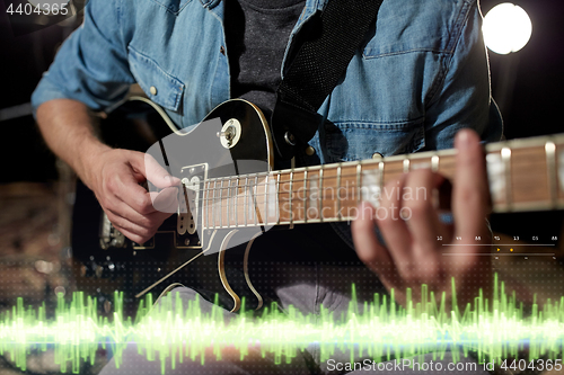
The real width of the guitar body located at column 187, row 226 is roughly 0.27 m.
A ruler laid along the fret wire located at column 552, row 171 would read about 0.05 m.
Between the fret wire located at column 552, row 171 and the guitar body located at column 187, row 226, the object deeper in the scene is the guitar body.
The jacket pocket located at column 372, row 140 is at a depth of 0.42 m.
